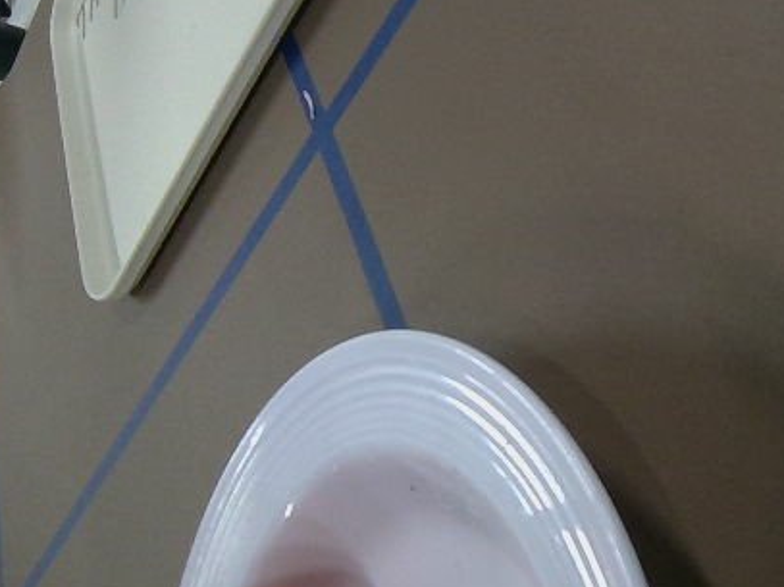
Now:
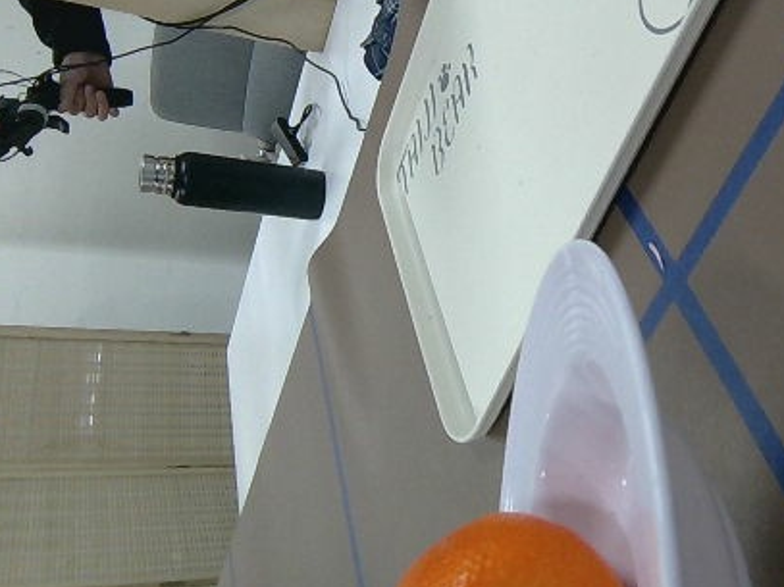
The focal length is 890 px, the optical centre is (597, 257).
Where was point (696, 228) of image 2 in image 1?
[347, 76]
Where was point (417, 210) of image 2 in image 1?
[91, 56]
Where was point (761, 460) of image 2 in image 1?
[372, 307]
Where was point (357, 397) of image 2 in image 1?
[9, 262]
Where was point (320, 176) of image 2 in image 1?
[21, 33]
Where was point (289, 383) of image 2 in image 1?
out of view
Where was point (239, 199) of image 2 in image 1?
out of view
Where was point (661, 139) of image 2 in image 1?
out of view
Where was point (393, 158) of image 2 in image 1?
out of view
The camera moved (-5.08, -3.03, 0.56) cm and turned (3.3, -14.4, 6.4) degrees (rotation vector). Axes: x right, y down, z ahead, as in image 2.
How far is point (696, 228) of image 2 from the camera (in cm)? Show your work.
Same point in image 1: (347, 76)
Lens distortion: small
Without the rotation = (347, 76) rotated by (-3.3, 14.4, -6.4) degrees = (563, 150)
Parallax in x = 563 - 696 = -133 px
Pixels from centre = 563 - 597 = -34 px
Depth = (focal length * move right - pixels from centre * move ahead) / parallax = (890 * (-5.08) - (-34) * 0.56) / (-133) = (-4521.2 - (-19.04)) / (-133) = -4502.16 / (-133) = 33.9 cm
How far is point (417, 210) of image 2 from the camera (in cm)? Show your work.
Same point in image 1: (91, 56)
Lens distortion: small
Without the rotation = (91, 56) rotated by (-3.3, 14.4, -6.4) degrees = (344, 166)
Parallax in x = 344 - 417 = -73 px
Pixels from centre = 344 - 597 = -253 px
Depth = (focal length * move right - pixels from centre * move ahead) / parallax = (890 * (-5.08) - (-253) * 0.56) / (-73) = (-4521.2 - (-141.68)) / (-73) = -4379.52 / (-73) = 60.0 cm
